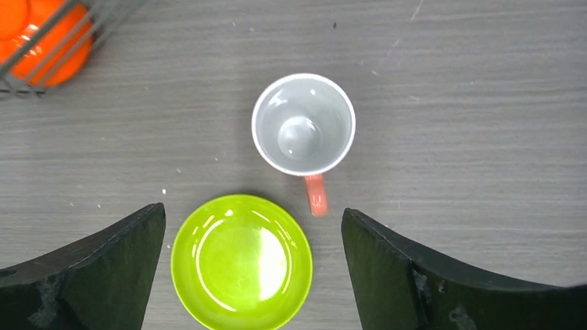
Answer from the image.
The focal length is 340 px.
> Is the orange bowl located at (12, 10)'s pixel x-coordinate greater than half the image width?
no
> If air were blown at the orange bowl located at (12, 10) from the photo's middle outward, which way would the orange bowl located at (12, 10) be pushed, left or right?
left
